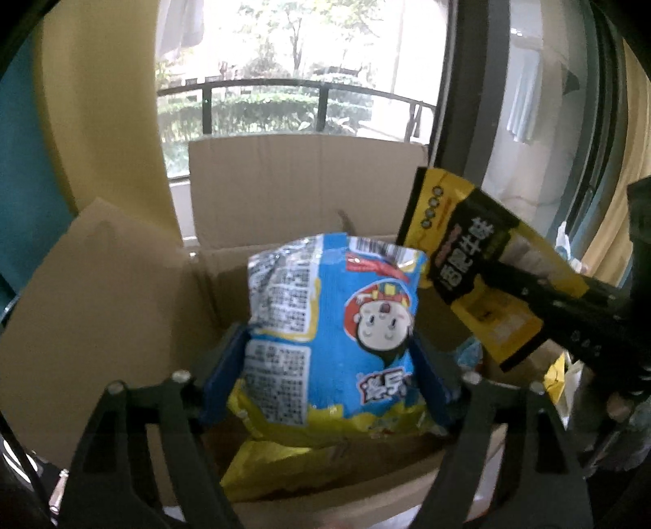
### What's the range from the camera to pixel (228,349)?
Approx. 8.4 centimeters.

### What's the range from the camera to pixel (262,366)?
Approx. 8.7 centimeters.

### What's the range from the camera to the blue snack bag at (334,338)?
Approx. 9.0 centimeters.

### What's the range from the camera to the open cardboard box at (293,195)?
Approx. 24.2 centimeters.

